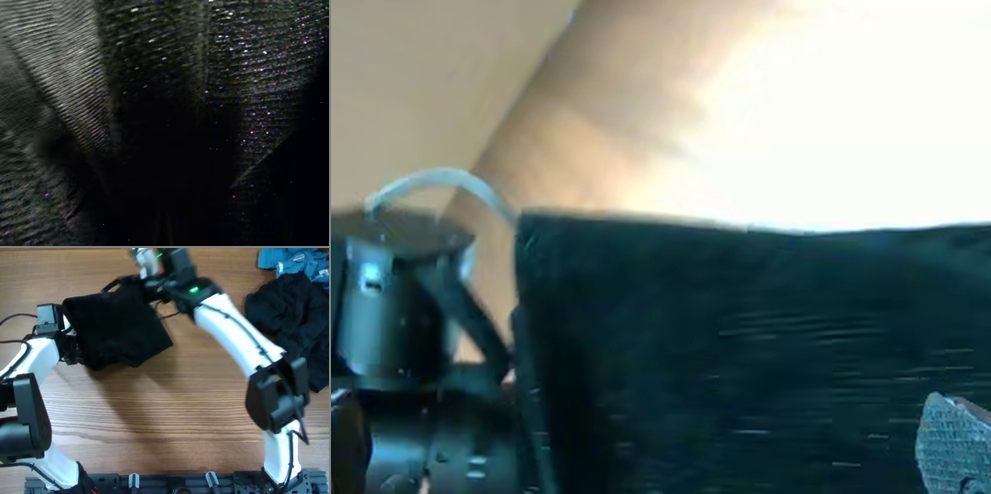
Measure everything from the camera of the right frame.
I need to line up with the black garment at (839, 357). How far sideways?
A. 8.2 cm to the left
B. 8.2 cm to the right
B
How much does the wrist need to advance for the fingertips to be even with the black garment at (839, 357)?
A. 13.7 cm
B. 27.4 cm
A
